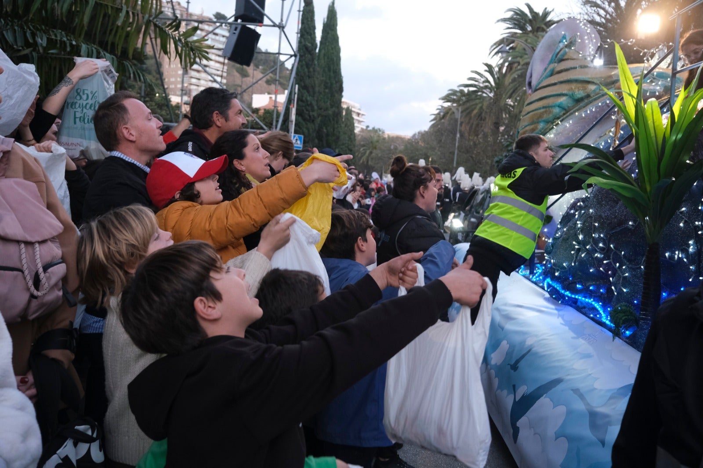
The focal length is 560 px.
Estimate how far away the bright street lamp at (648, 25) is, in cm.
445.7
